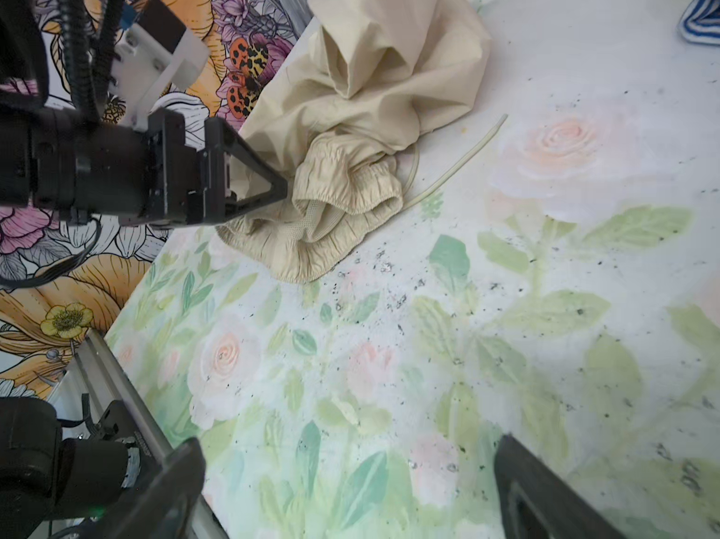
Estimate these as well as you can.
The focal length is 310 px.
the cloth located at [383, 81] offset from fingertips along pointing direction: 10 inches
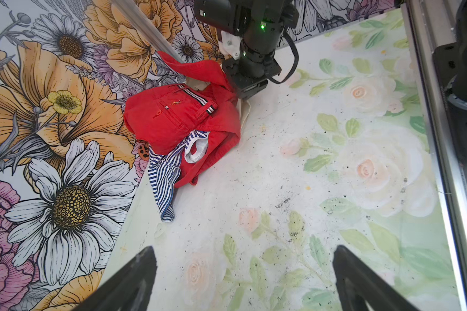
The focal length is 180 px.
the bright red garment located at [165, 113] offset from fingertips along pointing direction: 15 inches
